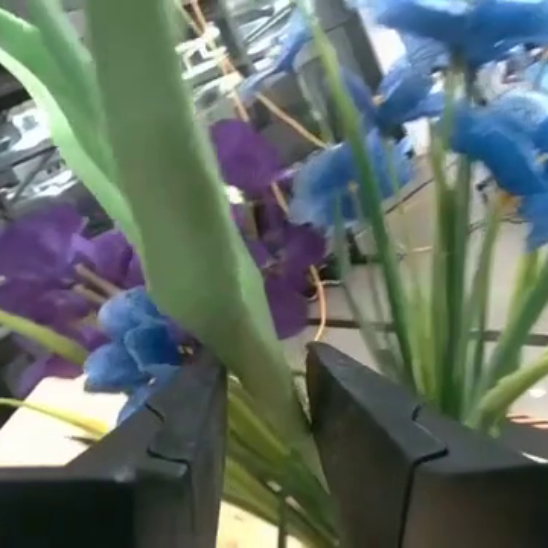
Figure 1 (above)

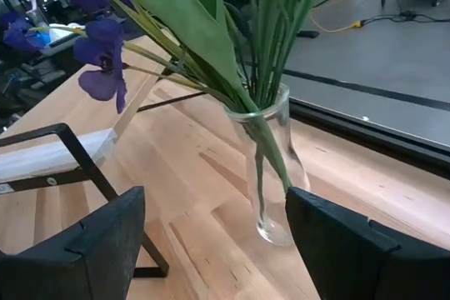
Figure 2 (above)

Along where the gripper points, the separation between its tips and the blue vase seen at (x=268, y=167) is 9.2cm.
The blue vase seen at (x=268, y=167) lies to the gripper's right.
